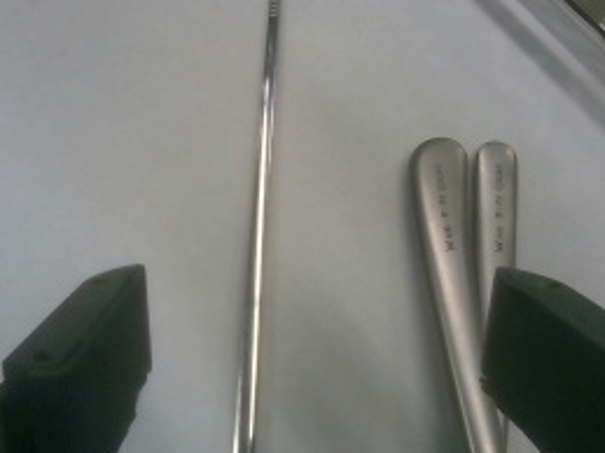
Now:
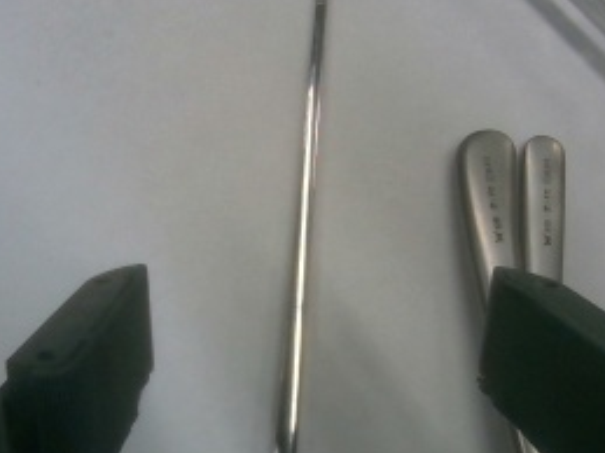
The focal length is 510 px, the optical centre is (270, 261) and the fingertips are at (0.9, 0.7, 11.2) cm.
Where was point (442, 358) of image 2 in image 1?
[397, 365]
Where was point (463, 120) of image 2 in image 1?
[416, 128]
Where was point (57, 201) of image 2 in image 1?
[16, 224]
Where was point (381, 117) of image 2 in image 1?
[335, 129]
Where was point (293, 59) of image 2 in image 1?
[246, 73]
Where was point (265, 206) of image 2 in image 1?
[221, 221]
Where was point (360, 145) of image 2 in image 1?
[314, 158]
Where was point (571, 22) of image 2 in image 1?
[523, 26]
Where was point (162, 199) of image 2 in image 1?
[120, 218]
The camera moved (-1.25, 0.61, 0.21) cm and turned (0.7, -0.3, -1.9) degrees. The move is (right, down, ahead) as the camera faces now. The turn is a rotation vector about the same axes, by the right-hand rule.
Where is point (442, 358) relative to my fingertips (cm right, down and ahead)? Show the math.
Same point in image 1: (397, 365)
Lens distortion: small
Without the rotation = (397, 365) rotated by (-0.7, 0.3, 1.9) degrees = (397, 376)
Disparity in x = 397 - 442 = -45 px
Pixels from centre = 397 - 270 = 127 px
Depth = (focal length * move right - pixels from centre * move ahead) / disparity = (510 * (-1.25) - 127 * 0.21) / (-45) = (-637.5 - 26.67) / (-45) = -664.17 / (-45) = 14.8 cm
Right of the camera = (x - centre x) * depth / focal length = (442 - 270) * 14.8 / 510 = 5.0 cm
Down from the camera = (y - centre y) * depth / focal length = (358 - 261) * 14.8 / 510 = 2.8 cm
Offset = (right, down, depth) - fingertips = (5.0, 2.8, 14.8) - (0.9, 0.7, 11.2) = (4.1, 2.1, 3.6) cm
Is that point where the fingertips would close? no
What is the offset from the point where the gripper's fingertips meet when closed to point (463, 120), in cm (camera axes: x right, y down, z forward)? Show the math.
Same point in image 1: (416, 128)
Lens distortion: small
Without the rotation = (416, 128) rotated by (-0.7, 0.3, 1.9) degrees = (423, 139)
Disparity in x = 423 - 463 = -40 px
Pixels from centre = 423 - 270 = 153 px
Depth = (focal length * move right - pixels from centre * move ahead) / disparity = (510 * (-1.25) - 153 * 0.21) / (-40) = (-637.5 - 32.13) / (-40) = -669.63 / (-40) = 16.7 cm
Right of the camera = (x - centre x) * depth / focal length = (463 - 270) * 16.7 / 510 = 6.3 cm
Down from the camera = (y - centre y) * depth / focal length = (120 - 261) * 16.7 / 510 = -4.6 cm
Offset = (right, down, depth) - fingertips = (6.3, -4.6, 16.7) - (0.9, 0.7, 11.2) = (5.4, -5.3, 5.5) cm
Is that point where the fingertips would close? no
